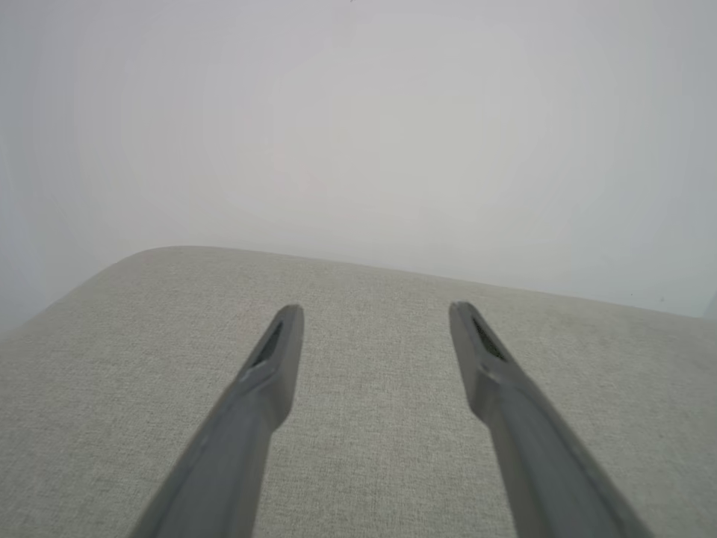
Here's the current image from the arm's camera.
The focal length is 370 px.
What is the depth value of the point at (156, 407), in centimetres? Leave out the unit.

25.4

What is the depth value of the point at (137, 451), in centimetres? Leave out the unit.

22.3

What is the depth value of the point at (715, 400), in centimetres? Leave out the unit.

29.9

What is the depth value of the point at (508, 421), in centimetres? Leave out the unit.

6.6

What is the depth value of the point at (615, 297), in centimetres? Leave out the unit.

68.5

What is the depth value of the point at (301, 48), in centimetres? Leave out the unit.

54.0

